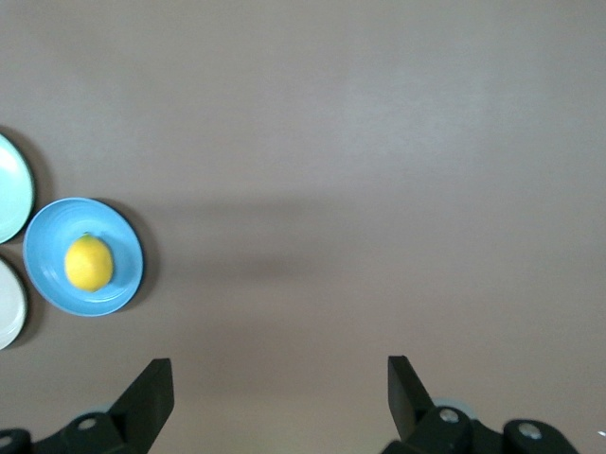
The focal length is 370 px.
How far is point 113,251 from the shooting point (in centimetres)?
59.0

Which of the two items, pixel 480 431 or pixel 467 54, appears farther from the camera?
pixel 467 54

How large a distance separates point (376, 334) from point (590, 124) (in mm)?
437

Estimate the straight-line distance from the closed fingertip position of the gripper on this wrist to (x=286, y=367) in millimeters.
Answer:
486

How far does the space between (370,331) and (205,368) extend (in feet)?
0.95

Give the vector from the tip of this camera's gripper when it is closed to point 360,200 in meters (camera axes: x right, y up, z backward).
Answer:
(0.094, 0.102, -0.394)

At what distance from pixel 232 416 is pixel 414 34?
0.68 metres

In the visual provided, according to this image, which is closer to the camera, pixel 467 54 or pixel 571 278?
pixel 467 54

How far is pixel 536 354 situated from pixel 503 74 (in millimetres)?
433

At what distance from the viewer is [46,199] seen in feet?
1.95

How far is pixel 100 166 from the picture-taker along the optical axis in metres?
0.58

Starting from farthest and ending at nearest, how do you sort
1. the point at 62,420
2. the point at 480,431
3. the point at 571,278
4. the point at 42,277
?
the point at 62,420 → the point at 42,277 → the point at 571,278 → the point at 480,431

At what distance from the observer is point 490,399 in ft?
1.96

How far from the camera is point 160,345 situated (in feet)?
2.06

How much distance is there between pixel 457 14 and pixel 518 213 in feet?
0.97

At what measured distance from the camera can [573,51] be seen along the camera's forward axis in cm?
49.7

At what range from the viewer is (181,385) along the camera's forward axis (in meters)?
0.64

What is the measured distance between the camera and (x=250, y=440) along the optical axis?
0.65m

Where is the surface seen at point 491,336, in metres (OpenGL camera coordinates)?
(0.297, -0.172, -0.579)

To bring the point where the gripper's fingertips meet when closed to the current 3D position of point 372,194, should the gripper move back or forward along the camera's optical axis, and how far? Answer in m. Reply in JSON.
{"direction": "forward", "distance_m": 0.390}

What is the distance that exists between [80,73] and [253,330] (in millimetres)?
485

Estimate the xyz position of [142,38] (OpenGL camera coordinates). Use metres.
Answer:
(-0.242, 0.283, -0.540)

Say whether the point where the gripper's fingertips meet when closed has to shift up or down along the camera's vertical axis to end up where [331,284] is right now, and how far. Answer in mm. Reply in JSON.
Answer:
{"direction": "down", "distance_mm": 29}

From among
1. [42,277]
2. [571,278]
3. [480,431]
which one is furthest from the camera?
[42,277]

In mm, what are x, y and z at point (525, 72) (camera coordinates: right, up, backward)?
(308, 218, -507)

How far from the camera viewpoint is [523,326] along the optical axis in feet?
1.88
